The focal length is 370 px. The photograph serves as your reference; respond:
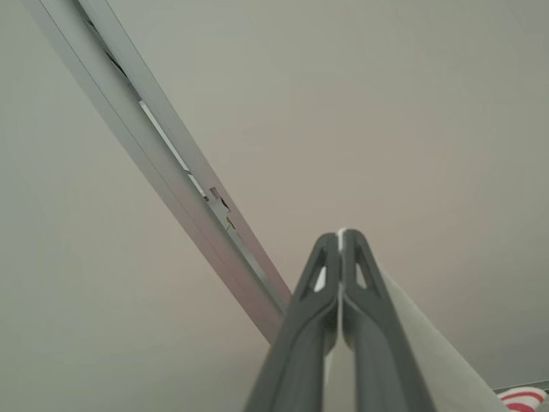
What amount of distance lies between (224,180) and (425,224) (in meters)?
0.227

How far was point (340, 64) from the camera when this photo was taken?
32.5 centimetres

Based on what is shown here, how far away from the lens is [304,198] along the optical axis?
1.324 feet

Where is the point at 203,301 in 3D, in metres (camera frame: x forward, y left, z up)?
(0.517, 0.091, -0.126)

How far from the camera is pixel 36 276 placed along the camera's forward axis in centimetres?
57.8

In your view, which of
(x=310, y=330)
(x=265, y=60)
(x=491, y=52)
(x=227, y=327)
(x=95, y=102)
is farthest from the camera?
(x=227, y=327)

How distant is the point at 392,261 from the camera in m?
0.411

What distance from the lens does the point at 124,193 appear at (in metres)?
0.463

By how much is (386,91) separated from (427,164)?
3.31 inches

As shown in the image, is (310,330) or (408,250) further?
(408,250)

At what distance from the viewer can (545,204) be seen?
32.7cm

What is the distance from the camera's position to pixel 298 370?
0.065 meters

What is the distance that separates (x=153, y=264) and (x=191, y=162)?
161 millimetres

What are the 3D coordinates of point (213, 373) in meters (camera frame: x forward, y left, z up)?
(0.585, 0.088, -0.249)

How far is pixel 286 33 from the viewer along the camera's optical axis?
32.7 cm

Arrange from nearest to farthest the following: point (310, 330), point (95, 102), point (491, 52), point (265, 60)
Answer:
point (310, 330), point (491, 52), point (265, 60), point (95, 102)

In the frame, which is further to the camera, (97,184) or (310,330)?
(97,184)

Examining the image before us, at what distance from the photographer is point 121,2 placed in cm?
35.9

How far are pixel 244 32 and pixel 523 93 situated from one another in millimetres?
259

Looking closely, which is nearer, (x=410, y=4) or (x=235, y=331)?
(x=410, y=4)

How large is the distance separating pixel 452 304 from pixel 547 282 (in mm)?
107

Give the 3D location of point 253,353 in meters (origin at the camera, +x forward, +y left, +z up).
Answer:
(0.543, 0.027, -0.208)

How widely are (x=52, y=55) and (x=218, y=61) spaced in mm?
179
